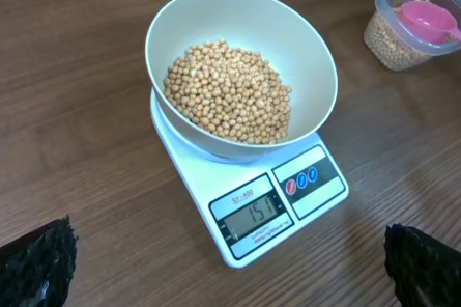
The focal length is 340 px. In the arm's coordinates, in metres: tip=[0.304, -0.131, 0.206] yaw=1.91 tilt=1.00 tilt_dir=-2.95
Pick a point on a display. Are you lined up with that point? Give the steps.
Display: at (253, 215)
Spot straight below the gripper: (179, 290)
Error right in the picture ≈ 0.060 m
Error up in the picture ≈ 0.063 m
Picture right, in the arm's axes = (cos(yaw), sin(yaw)) = (cos(1.91), sin(1.91)) = (-0.333, 0.943)
Picture up, in the arm's axes = (-sin(yaw), cos(yaw)) = (-0.943, -0.333)
Move = error right × picture right + error up × picture up = 0.060 × (-0.333, 0.943) + 0.063 × (-0.943, -0.333) = (-0.079, 0.036) m
Goal = tip + move = (0.304, -0.131) + (-0.079, 0.036) = (0.225, -0.095) m
Length of the move = √((-0.079)² + 0.036²) = 0.087 m
Lined up (within 0.02 m)? 0.087 ≥ 0.02, so no
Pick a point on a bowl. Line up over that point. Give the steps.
Bowl: at (213, 12)
Spot straight below the gripper: (179, 290)
Error right in the picture ≈ 0.006 m
Error up in the picture ≈ 0.239 m
Picture right, in the arm's axes = (cos(yaw), sin(yaw)) = (cos(1.91), sin(1.91)) = (-0.333, 0.943)
Picture up, in the arm's axes = (-sin(yaw), cos(yaw)) = (-0.943, -0.333)
Move = error right × picture right + error up × picture up = 0.006 × (-0.333, 0.943) + 0.239 × (-0.943, -0.333) = (-0.227, -0.074) m
Goal = tip + move = (0.304, -0.131) + (-0.227, -0.074) = (0.077, -0.205) m
Length of the move = √((-0.227)² + (-0.074)²) = 0.239 m
Lined up before the move (within 0.02 m)? 0.239 ≥ 0.02, so no
